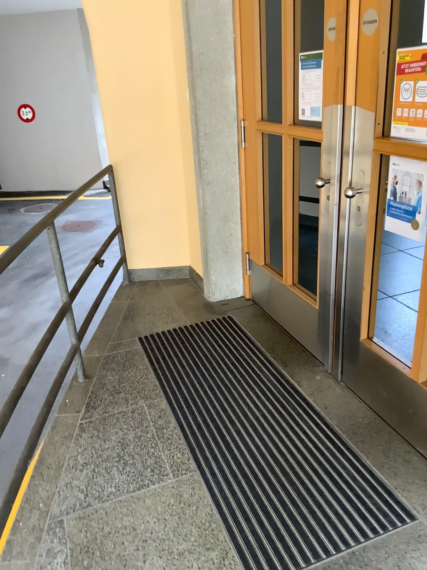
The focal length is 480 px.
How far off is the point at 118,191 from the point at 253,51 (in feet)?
4.85

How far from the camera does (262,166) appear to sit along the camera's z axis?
2.87 metres

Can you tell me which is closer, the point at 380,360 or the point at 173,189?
the point at 380,360

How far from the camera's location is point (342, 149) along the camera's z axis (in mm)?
2010

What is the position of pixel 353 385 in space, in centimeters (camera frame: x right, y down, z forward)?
(69, 52, 231)

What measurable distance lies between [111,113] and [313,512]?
2837mm

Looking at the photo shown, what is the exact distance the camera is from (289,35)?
230cm

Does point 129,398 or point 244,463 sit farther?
point 129,398

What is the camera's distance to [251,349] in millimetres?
2797

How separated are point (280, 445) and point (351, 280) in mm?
792

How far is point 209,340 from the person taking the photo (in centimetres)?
293

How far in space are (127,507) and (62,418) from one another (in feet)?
2.21

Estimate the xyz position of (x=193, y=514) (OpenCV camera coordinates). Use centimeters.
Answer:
(-7, 87, 176)

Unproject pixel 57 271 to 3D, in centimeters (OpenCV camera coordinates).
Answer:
(-75, -3, 230)

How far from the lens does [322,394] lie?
2355 mm

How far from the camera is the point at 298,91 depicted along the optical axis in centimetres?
244

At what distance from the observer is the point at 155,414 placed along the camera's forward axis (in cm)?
230

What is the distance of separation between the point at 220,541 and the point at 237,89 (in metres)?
2.34

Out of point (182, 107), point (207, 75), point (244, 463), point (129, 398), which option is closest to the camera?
point (244, 463)

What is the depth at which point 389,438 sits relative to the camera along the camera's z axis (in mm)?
2041

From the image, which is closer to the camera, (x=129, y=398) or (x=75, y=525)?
(x=75, y=525)

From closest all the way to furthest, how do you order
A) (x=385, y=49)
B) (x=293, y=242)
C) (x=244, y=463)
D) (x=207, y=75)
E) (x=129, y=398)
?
(x=385, y=49) < (x=244, y=463) < (x=129, y=398) < (x=293, y=242) < (x=207, y=75)

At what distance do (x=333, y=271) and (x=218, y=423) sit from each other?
90cm
